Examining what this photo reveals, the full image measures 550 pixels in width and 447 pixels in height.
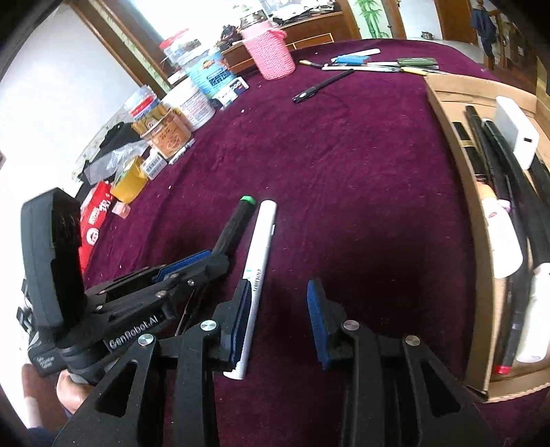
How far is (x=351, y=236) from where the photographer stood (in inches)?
5.67

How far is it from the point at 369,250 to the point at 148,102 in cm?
41.6

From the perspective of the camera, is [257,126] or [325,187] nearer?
[325,187]

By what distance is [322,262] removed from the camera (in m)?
0.144

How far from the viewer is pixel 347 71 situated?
0.272m

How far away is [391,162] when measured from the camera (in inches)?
6.25

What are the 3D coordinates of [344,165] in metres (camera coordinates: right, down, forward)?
(0.063, -0.060, 0.178)

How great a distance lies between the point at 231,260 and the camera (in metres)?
0.177

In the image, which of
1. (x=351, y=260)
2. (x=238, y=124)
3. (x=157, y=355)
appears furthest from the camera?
(x=238, y=124)

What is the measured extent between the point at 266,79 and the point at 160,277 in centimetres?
46.5

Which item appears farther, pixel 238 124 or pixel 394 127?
pixel 238 124

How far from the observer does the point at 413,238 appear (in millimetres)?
122

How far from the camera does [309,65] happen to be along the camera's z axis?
0.356m

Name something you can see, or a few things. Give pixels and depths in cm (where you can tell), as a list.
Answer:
- white pen [260, 254]: 15.6 cm
- black pen [323, 86]: 27.3 cm
- pink woven basket [272, 52]: 31.5 cm
- open cardboard box [457, 155]

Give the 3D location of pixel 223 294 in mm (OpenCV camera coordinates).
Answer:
(-43, 51, 164)

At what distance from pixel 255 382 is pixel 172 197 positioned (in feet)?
0.862

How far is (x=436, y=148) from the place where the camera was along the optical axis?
14.3 cm

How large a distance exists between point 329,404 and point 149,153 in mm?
582
